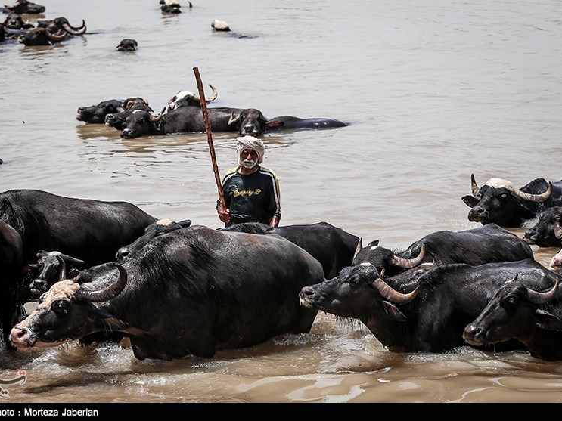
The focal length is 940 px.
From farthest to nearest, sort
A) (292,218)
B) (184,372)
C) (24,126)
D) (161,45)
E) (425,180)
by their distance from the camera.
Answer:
1. (161,45)
2. (24,126)
3. (425,180)
4. (292,218)
5. (184,372)

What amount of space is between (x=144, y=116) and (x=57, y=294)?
1256cm

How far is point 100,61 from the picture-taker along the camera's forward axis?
104ft

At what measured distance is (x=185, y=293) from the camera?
305 inches

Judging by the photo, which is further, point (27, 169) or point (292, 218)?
point (27, 169)

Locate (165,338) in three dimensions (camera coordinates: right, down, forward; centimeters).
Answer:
(-94, 105, 765)

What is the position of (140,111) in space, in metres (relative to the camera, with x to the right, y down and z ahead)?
(-2.94, -2.07, 19.63)

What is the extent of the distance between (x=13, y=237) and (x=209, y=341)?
2118mm

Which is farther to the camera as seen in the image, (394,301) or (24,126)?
(24,126)

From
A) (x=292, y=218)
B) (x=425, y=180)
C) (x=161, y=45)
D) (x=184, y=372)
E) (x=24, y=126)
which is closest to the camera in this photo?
(x=184, y=372)

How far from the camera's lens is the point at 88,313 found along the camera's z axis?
7280mm

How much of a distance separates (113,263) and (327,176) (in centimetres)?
863

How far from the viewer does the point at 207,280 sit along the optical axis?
789 cm

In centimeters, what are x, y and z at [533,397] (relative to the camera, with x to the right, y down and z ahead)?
(174, 129, 644)

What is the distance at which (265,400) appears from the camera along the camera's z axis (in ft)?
21.7

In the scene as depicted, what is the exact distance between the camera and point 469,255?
30.9ft

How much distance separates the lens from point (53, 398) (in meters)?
6.63

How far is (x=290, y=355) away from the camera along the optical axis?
7.98 meters

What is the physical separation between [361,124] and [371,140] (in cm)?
188

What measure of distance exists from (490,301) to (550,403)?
1.26 metres

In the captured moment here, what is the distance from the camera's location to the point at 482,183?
1542 centimetres

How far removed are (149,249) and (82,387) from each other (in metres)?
1.33

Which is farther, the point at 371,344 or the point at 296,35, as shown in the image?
the point at 296,35
